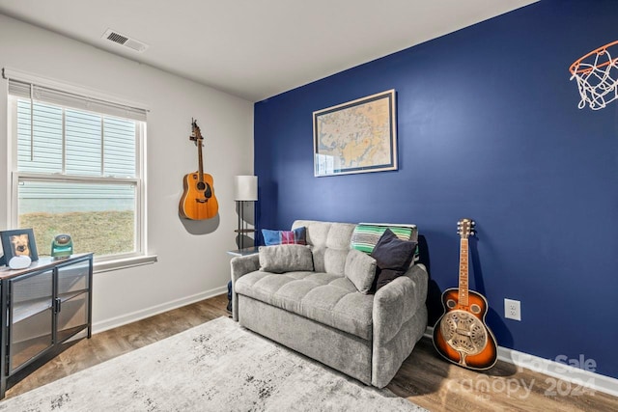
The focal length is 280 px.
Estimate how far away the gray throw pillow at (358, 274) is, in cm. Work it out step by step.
Edges: (371, 256), (358, 290)
Real size ≈ 26.9 cm
Apparent size = sqrt((371 - 358)^2 + (290 - 256)^2) = 36 px
Depth = focal length * real size / apparent size = 280 * 26.9 / 36 = 209.2 cm
